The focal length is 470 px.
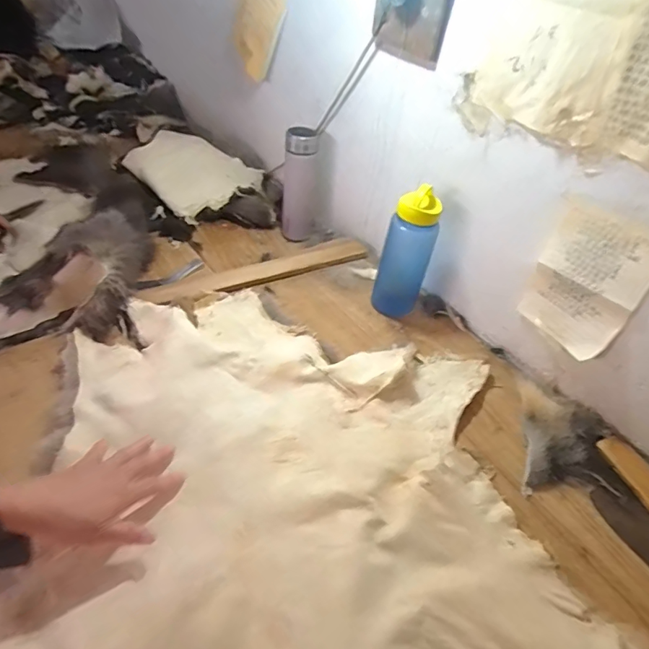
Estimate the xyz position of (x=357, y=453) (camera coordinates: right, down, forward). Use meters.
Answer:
(0.044, 0.172, 0.622)

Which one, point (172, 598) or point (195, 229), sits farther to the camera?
point (195, 229)

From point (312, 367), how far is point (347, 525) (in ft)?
0.781

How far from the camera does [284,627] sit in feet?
1.510

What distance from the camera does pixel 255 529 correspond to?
0.533m

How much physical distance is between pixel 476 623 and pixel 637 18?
64.0 centimetres

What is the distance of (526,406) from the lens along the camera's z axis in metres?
0.701

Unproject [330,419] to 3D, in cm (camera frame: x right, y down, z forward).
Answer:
(0.8, 13.4, 65.3)

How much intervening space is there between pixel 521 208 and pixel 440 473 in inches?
15.37

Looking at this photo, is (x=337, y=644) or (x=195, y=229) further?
(x=195, y=229)

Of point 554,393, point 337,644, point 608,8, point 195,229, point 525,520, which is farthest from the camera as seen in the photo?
point 195,229

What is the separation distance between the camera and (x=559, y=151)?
60.8 cm

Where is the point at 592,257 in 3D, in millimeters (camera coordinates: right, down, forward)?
(347, -86, 614)

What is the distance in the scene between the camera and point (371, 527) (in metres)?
0.545

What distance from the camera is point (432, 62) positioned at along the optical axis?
710 mm

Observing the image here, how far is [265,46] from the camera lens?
3.307 ft

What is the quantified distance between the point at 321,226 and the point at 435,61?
43.3 centimetres

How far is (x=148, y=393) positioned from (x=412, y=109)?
598 mm

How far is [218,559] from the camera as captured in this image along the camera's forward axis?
0.503 metres

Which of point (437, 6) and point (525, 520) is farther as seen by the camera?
point (437, 6)

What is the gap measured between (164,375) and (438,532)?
0.409 meters

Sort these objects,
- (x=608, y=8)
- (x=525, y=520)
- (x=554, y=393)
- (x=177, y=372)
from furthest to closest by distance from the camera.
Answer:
1. (x=554, y=393)
2. (x=177, y=372)
3. (x=525, y=520)
4. (x=608, y=8)

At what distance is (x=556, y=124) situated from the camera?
591 millimetres
